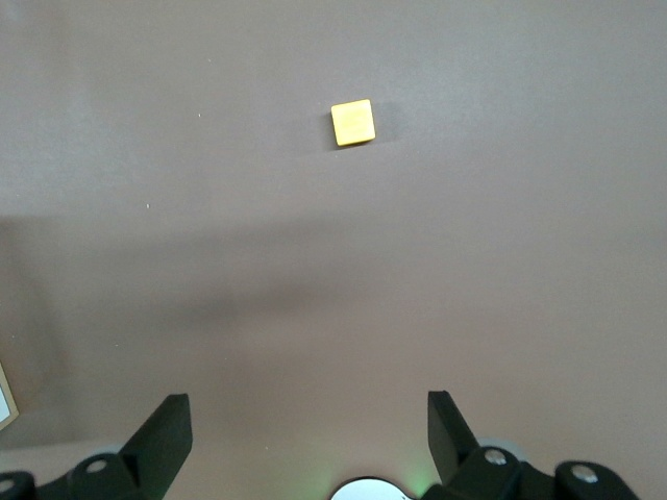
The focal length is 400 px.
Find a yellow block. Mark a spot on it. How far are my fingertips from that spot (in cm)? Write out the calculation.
Where the fingertips would meet: pixel (309, 398), depth ≈ 16.4 cm
Yellow block: pixel (352, 117), depth ≈ 51.7 cm
Ahead = object depth - fingertip depth = 51.7 - 16.4 = 35.3 cm
Right of the fingertips ≈ 3.2 cm
Down from the fingertips ≈ -23.2 cm
Straight-line distance = √(ahead² + right² + down²) = √(35.3² + 3.2² + (-23.2)²) = 42.4 cm
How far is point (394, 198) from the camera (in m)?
0.584
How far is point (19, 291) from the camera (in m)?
0.636
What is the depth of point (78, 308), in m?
0.639
